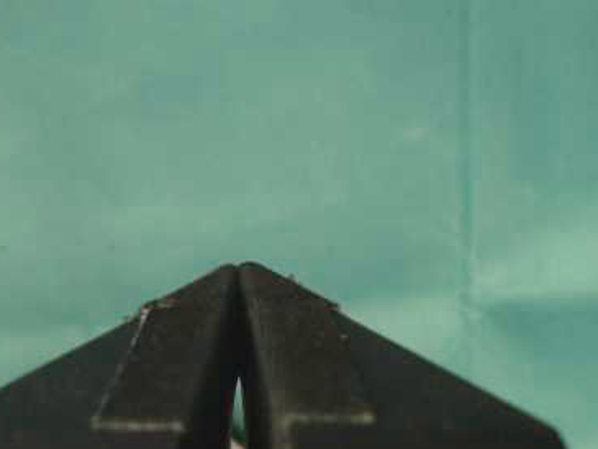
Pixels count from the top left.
* **the surface at (100, 48) depth value:** 13.7 in
* **farther target (the surface at (182, 146), the surface at (472, 412)):** the surface at (182, 146)
* **sensor-to-surface at (117, 28) distance:** 13.7 in
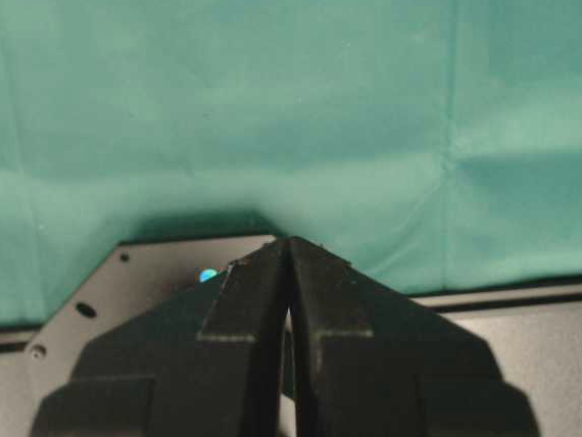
* **the surface at (233, 84) depth value:** 13.9 in
* **sensor-to-surface at (471, 65) distance:** 14.3 in
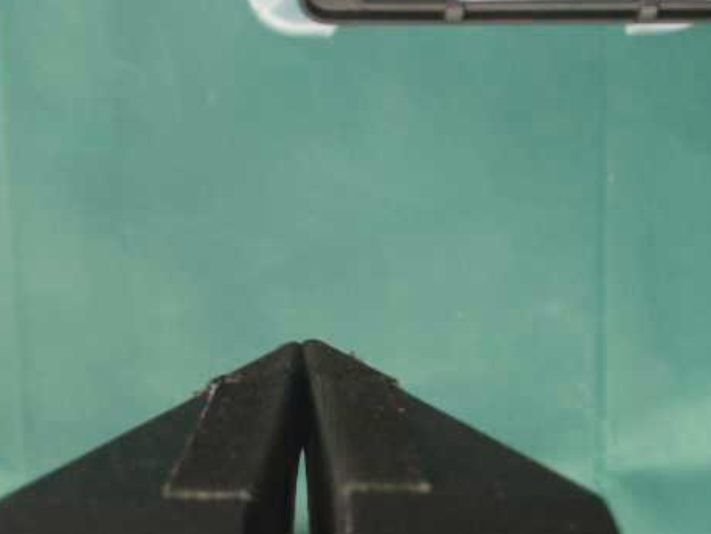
* **the surface at (55, 402) depth value:** 14.4 in
* **sensor-to-surface at (132, 513) distance:** 3.2 in
